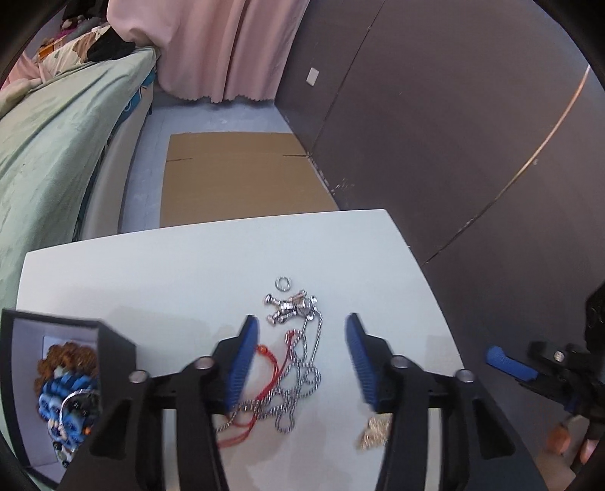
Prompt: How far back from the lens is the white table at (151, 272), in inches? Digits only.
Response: 6.2

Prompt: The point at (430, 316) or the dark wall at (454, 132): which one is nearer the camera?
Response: point at (430, 316)

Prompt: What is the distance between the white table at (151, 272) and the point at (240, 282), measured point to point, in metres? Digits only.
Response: 0.075

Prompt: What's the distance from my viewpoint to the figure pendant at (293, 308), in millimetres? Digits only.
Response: 180

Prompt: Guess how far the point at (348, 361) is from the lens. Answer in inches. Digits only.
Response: 6.7

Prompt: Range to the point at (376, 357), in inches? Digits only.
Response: 3.2

